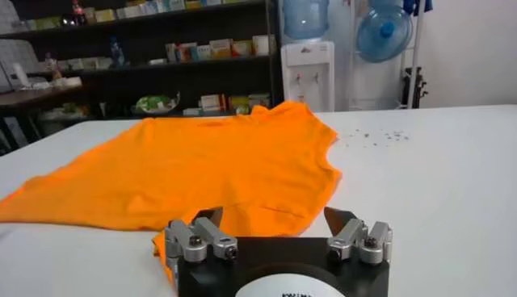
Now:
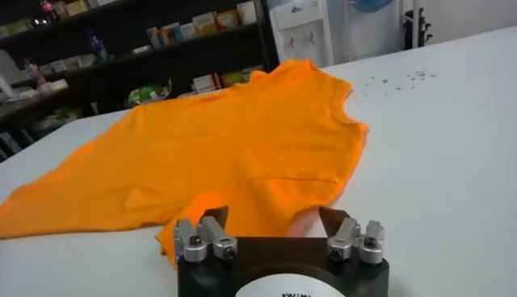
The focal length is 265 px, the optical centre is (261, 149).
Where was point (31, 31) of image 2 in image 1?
[57, 30]
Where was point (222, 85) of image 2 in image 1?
[227, 107]
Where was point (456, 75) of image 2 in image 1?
[424, 141]
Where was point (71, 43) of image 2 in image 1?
[92, 45]
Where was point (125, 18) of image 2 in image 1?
[147, 31]
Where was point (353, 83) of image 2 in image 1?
[339, 133]
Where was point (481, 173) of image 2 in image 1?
[418, 228]
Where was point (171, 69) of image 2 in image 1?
[182, 83]
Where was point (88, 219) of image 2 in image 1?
[93, 216]
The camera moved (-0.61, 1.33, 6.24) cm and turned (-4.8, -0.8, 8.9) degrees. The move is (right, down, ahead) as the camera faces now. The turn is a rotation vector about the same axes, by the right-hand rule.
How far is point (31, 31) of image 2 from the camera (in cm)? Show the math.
Same point in image 1: (57, 30)
Lens distortion: small
Without the rotation = (57, 30) rotated by (4.8, 0.8, -8.9) degrees = (37, 38)
Disparity in y = 38 - 31 = 7 px, too small to triangulate
Depth ≈ 182.1 cm
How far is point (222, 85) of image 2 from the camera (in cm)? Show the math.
Same point in image 1: (227, 107)
Lens distortion: small
Without the rotation = (227, 107) rotated by (4.8, 0.8, -8.9) degrees = (222, 90)
Disparity in y = 90 - 85 = 5 px, too small to triangulate
Depth ≈ 196.3 cm
